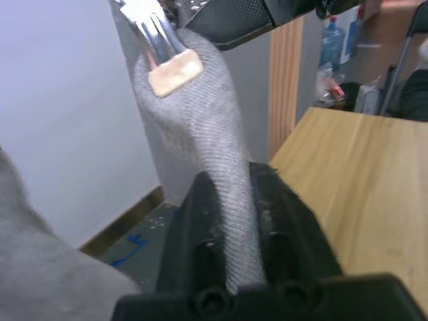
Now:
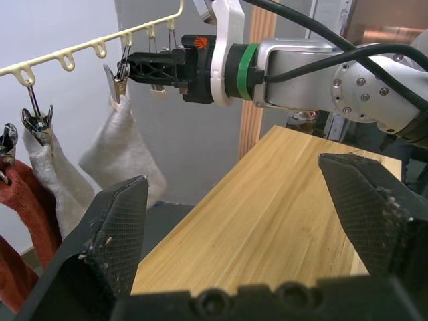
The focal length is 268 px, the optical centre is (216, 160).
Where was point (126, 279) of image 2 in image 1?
on the gripper
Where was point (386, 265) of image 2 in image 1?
on the gripper
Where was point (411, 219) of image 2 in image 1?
on the gripper
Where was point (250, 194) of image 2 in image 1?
hidden
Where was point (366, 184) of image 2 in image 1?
on the gripper
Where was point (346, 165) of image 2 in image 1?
on the gripper
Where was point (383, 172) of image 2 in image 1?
on the gripper
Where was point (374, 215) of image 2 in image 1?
on the gripper
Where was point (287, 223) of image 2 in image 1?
[363, 243]
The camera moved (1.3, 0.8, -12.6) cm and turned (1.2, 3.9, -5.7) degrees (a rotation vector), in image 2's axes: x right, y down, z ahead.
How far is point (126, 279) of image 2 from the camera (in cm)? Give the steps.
Same point in image 1: it moves with the camera, so can't triangulate
Depth by eye ≈ 7.6 cm
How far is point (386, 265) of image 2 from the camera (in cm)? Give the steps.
Same point in image 1: it moves with the camera, so can't triangulate
Depth by eye ≈ 6.7 cm
